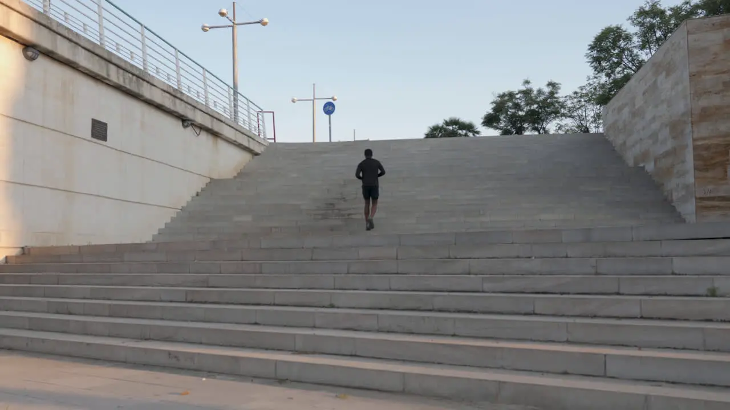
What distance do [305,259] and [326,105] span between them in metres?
28.2

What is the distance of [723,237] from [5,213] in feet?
36.6

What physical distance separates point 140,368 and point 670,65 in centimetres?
1106

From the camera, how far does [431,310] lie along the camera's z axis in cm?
666

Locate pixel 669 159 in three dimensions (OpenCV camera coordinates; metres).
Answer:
(6.23, -0.94, 12.25)

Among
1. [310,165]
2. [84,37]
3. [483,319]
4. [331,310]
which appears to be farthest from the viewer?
[310,165]

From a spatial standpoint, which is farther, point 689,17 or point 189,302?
point 689,17

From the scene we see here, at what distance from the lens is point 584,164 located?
52.3 feet

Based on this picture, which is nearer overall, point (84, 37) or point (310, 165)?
point (84, 37)

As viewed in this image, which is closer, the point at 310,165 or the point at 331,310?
the point at 331,310

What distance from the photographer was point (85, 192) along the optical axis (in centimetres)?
1240

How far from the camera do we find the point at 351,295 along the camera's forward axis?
23.3 feet

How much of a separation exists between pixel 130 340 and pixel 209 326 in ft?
3.46

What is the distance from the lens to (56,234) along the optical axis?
11.7 m

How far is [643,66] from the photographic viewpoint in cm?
1405

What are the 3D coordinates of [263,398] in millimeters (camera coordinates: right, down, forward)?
(-873, 1674, 5160)

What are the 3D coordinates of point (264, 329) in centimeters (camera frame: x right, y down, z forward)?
(-115, 142, 683)

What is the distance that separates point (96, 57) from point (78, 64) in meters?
0.60

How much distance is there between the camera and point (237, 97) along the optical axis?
20.7m

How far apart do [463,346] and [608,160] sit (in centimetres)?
1211

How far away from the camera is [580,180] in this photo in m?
14.4

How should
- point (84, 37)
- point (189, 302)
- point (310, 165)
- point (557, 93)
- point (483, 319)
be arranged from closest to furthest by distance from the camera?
point (483, 319)
point (189, 302)
point (84, 37)
point (310, 165)
point (557, 93)

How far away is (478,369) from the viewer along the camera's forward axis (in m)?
5.36
